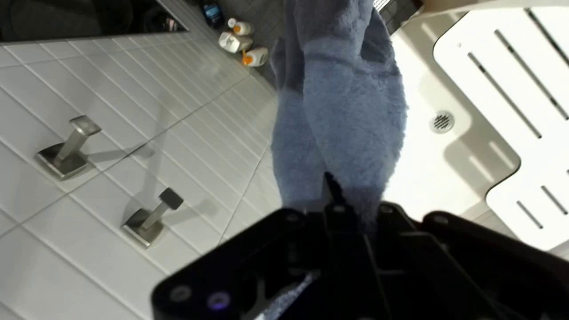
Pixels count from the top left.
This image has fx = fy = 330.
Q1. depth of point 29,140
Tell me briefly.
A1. It's 18.3 inches away.

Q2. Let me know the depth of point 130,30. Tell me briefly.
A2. 58.4 inches.

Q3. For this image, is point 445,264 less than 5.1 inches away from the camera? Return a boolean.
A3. True

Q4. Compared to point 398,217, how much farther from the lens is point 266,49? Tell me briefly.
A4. It's 57.9 inches farther away.

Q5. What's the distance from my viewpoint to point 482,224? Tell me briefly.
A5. Point 482,224 sits about 65.9 inches away.

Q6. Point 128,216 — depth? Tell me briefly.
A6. Its depth is about 19.7 inches.

